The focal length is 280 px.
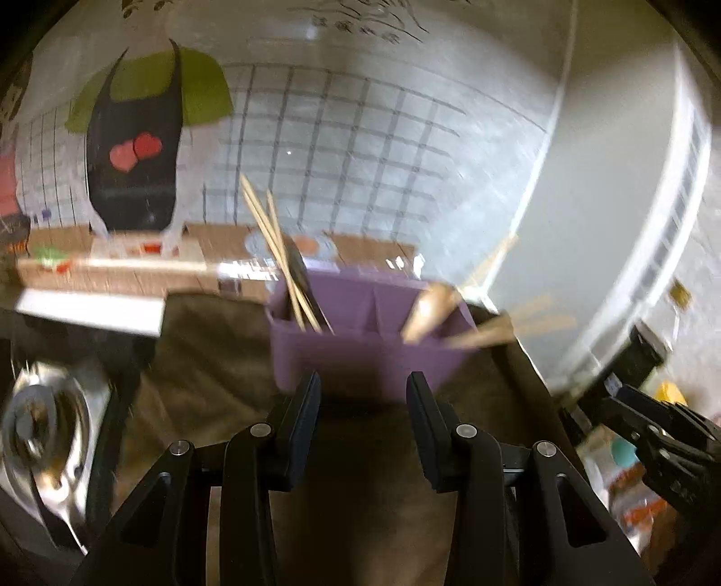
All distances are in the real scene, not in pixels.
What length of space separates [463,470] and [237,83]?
351mm

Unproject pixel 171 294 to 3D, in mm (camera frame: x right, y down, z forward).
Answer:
(-243, -12, 293)

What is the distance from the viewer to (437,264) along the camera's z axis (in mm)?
398

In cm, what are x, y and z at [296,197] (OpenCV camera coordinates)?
(-7.7, -12.6, 30.2)

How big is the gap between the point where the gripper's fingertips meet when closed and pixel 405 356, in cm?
11.3

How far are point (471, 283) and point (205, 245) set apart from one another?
15.90 inches

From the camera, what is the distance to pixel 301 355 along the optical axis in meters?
0.231

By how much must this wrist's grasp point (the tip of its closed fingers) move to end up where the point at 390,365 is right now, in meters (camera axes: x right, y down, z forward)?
(0.026, 0.020, 0.113)

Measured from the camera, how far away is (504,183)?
32.7cm

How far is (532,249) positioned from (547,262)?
3.6cm

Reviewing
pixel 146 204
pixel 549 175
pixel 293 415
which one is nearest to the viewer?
pixel 293 415

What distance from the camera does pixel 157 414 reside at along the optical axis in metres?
0.194

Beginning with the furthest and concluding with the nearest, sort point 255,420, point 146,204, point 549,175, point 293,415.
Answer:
point 549,175 → point 146,204 → point 255,420 → point 293,415

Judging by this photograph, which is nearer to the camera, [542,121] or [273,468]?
[273,468]

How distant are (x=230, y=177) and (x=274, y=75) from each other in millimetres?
128

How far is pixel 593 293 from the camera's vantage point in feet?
0.778

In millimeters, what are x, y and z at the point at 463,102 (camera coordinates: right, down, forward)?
(121, -242, 250)

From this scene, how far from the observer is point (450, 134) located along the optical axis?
27.7 centimetres

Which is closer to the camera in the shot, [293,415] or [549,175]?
[293,415]

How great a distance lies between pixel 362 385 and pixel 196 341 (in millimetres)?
194

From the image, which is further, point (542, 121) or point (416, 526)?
point (542, 121)

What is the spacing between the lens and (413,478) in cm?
22.5

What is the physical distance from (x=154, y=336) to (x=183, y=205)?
0.543ft

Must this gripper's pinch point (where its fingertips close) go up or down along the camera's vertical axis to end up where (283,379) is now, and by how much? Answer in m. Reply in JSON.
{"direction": "down", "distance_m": 0.040}

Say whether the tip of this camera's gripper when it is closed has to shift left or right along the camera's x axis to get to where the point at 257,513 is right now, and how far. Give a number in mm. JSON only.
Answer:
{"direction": "left", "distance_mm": 23}

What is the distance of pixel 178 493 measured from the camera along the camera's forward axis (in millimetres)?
46

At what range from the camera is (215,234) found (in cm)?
30.7
